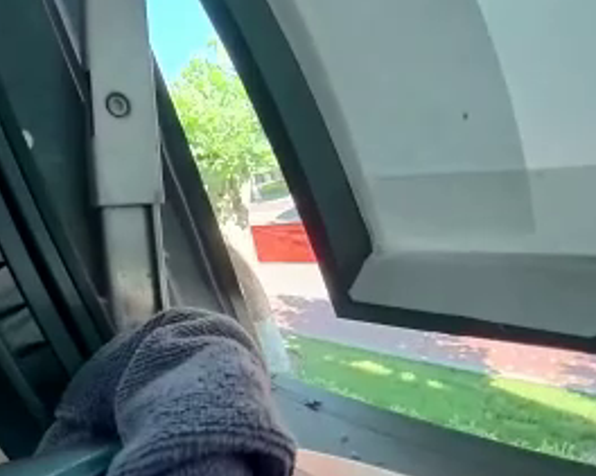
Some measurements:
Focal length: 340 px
depth from camera for the dark blue-grey cloth at pixel (181, 459)
Answer in cm. 6.6
depth from camera for the surface at (73, 156)
Answer in cm. 11.3
depth from camera for the surface at (93, 32)
Answer in cm. 11.3
depth from camera for the surface at (364, 174)
Answer in cm. 20.8
depth from camera for the surface at (136, 62)
Answer in cm. 12.6
depth from camera for the surface at (59, 395)
Answer in cm. 8.9
